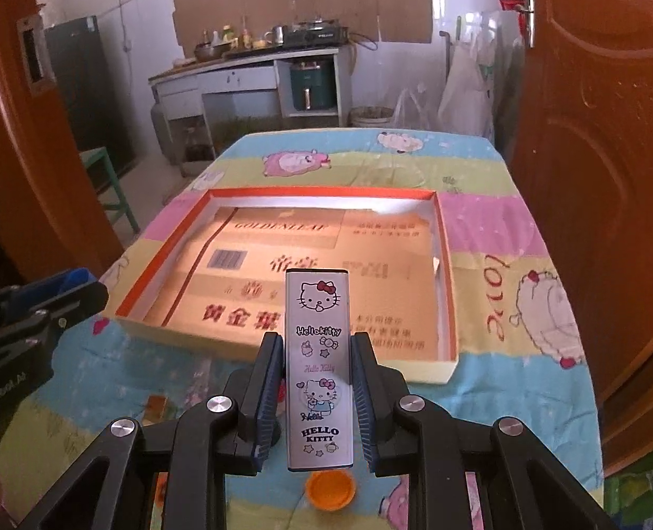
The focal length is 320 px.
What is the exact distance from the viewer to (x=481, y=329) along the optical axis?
0.256m

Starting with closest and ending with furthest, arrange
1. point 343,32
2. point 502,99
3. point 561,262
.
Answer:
point 561,262, point 502,99, point 343,32

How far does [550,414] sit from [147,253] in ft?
1.522

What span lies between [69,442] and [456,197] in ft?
1.734

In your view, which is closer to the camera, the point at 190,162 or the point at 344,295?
the point at 344,295

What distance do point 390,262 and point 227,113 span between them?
1.997m

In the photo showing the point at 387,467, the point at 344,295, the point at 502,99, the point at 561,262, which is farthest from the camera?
the point at 502,99

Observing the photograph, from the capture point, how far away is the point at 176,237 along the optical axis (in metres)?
0.357

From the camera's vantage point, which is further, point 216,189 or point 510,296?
point 216,189

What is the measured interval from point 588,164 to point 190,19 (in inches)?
99.02

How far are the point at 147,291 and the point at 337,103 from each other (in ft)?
5.134

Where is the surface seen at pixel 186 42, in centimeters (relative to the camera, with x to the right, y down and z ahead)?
(-103.5, -165.6, 183.5)

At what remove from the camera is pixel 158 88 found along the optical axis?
1632 millimetres

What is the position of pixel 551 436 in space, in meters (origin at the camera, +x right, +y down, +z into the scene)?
(0.169, 0.129, 0.174)

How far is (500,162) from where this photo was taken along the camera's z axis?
1.622 ft

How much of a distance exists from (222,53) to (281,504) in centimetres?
199.7

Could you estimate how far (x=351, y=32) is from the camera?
5.390ft

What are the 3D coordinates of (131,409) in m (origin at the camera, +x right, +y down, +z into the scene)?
(-0.165, 0.125, 0.221)

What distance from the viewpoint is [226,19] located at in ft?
5.565

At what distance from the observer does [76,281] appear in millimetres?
158

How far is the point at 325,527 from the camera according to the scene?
0.508 feet

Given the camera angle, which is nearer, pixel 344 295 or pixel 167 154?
pixel 344 295

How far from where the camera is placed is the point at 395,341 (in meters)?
0.257
